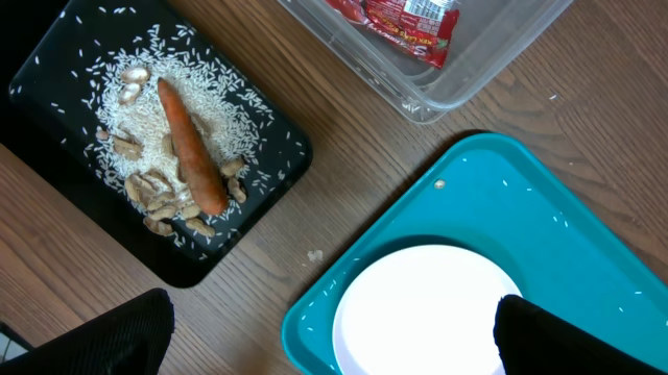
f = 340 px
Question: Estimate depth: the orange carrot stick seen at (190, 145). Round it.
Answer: 0.30 meters.

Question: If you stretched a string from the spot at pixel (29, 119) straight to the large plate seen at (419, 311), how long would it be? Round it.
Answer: 0.42 meters.

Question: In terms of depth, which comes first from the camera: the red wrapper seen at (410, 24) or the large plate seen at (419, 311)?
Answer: The red wrapper.

